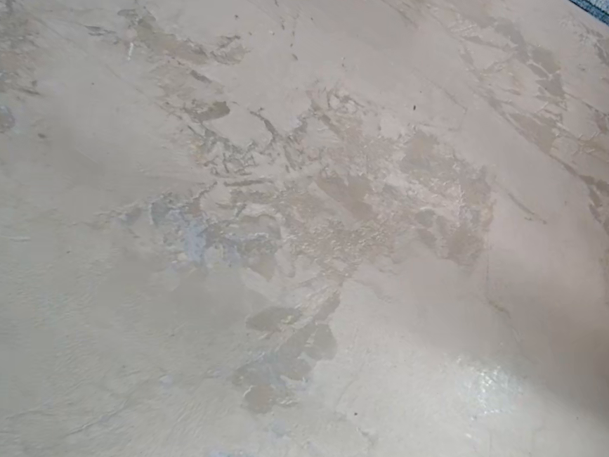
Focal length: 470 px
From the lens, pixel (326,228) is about 26.7 centimeters away.
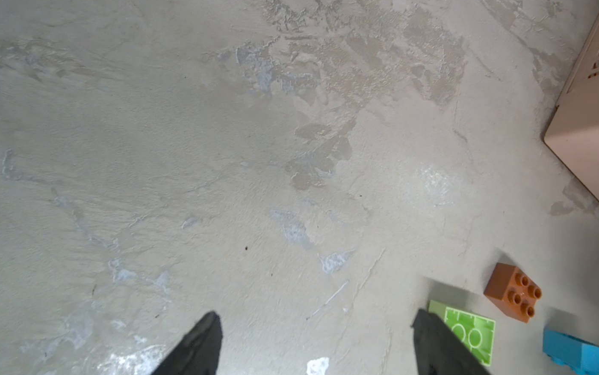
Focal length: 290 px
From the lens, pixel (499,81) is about 26.4 centimeters away.
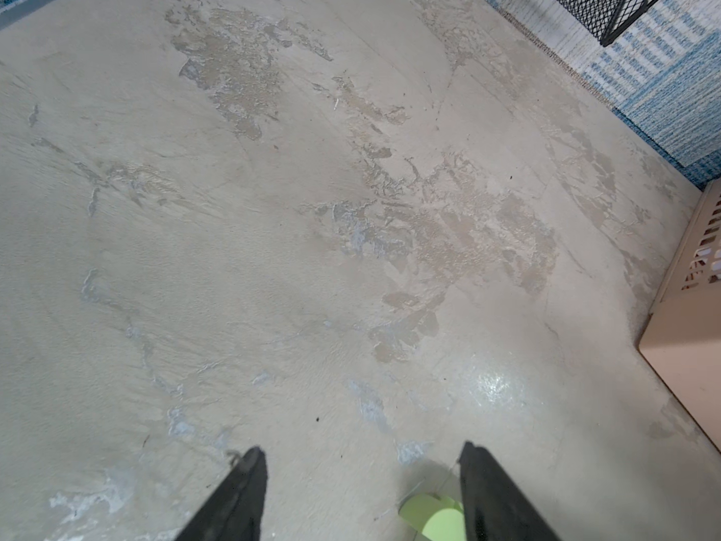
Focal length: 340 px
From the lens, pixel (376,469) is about 21.4 centimeters away.
